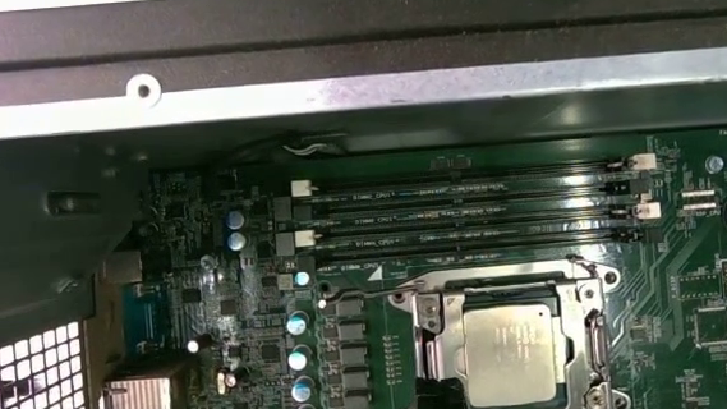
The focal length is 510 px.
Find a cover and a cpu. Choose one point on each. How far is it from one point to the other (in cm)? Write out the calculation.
Cover: pixel (598, 348), depth ≈ 21.7 cm
Cpu: pixel (510, 355), depth ≈ 21.4 cm
Gap across the image ≈ 3.9 cm
Depth gap = 21.7 − 21.4 = 0.3 cm
Total distance = √(gap across the image² + depth gap²) = √(3.9² + 0.3²) = 3.9 cm
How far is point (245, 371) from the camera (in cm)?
22.0
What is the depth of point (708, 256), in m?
0.225
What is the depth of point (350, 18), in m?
0.074
